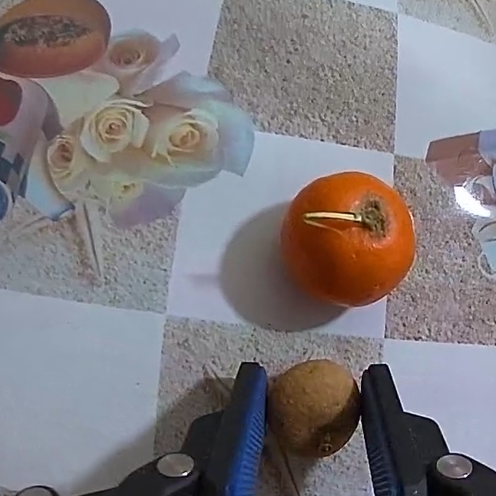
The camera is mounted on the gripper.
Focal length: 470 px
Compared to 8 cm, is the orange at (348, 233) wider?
no

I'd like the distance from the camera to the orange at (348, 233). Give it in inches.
4.5 in

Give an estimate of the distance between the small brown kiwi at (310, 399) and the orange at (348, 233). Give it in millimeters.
42 mm

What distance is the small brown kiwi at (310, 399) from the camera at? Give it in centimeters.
11.2 cm

